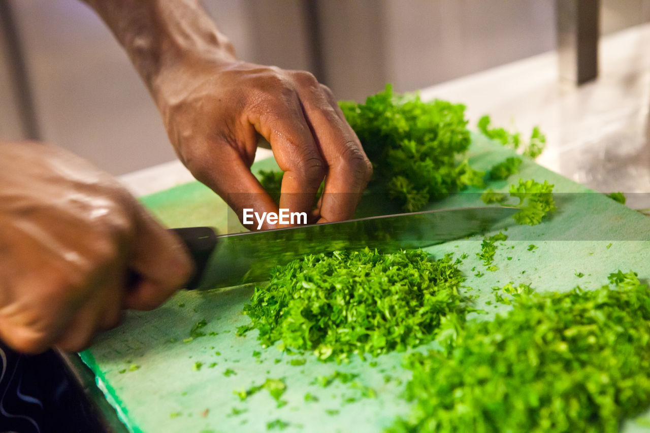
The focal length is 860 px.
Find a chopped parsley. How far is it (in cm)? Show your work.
Pixel: (357, 303)
Endpoints: (248, 314), (458, 291)
Span in pixels = √((458 - 248)² + (314 - 291)²) = 211 px
Actual span ≈ 12.6 cm
Depth = focal length × actual span / span in pixels = 860 × 12.6 / 211 = 51.4 cm
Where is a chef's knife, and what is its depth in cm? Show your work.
Pixel: (325, 238)
Endpoints: (195, 261), (515, 212)
Span in pixels = √((515 - 195)² + (261 - 212)²) = 324 px
Actual span ≈ 21.3 cm
Depth = focal length × actual span / span in pixels = 860 × 21.3 / 324 = 56.5 cm
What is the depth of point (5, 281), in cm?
44.7
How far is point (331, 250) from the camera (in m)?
0.57
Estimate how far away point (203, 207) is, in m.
0.69
